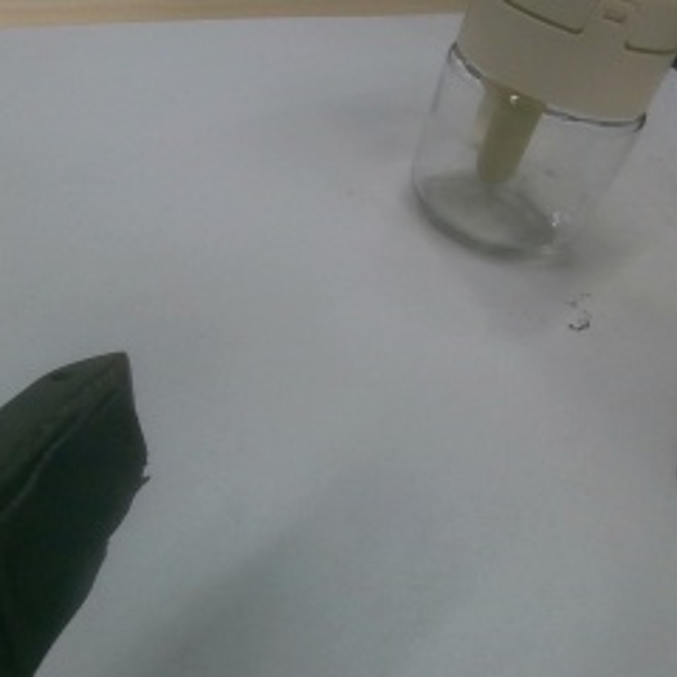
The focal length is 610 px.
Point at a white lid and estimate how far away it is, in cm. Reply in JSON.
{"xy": [579, 52], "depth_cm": 20.6}
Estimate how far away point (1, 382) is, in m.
0.171
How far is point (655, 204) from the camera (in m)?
0.351
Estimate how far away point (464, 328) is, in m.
0.232
